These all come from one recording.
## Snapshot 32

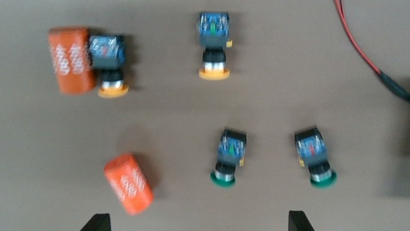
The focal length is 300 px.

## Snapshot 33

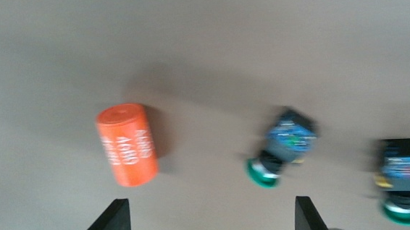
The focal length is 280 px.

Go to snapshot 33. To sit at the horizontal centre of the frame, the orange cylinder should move right.
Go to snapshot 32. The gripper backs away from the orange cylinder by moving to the right.
